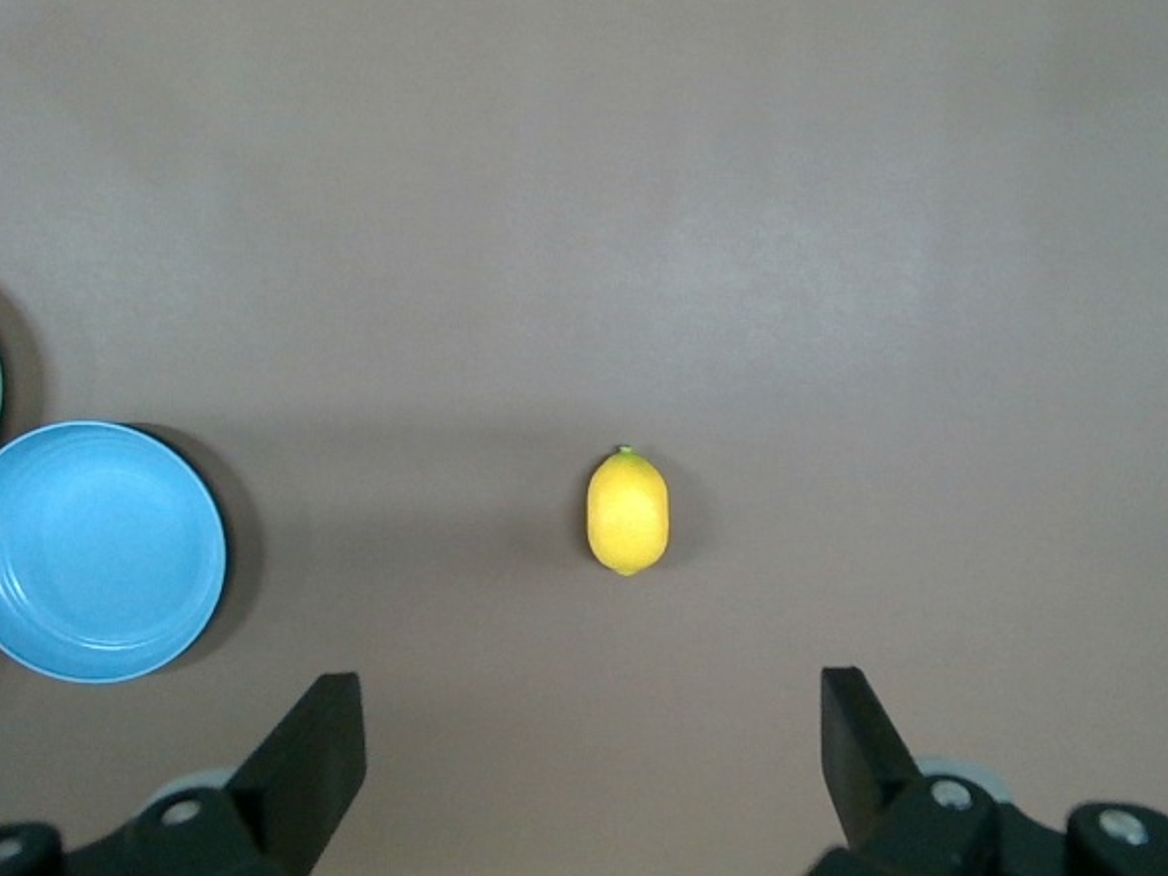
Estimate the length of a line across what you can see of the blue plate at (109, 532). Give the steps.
True size ≈ 19.7 cm
Opposite edges: (111, 423), (111, 681)
Size in the image = 681 - 423 = 258 px
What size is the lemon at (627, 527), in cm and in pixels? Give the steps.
True size ≈ 9.2 cm
Opposite edges: (627, 448), (627, 574)
Size in the image = 574 - 448 = 126 px
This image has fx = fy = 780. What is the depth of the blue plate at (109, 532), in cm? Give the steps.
Distance = focal length × true size / size in the image = 780 × 19.7 / 258 = 59.6 cm
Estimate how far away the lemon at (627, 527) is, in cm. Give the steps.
Distance = focal length × true size / size in the image = 780 × 9.2 / 126 = 57.0 cm
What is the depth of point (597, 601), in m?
0.61
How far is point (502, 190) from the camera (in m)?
0.59
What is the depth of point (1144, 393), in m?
0.60
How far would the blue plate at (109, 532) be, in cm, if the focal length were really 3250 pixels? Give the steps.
Distance = focal length × true size / size in the image = 3250 × 19.7 / 258 = 248.2 cm
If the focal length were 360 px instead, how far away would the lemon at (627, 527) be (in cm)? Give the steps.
Distance = focal length × true size / size in the image = 360 × 9.2 / 126 = 26.3 cm
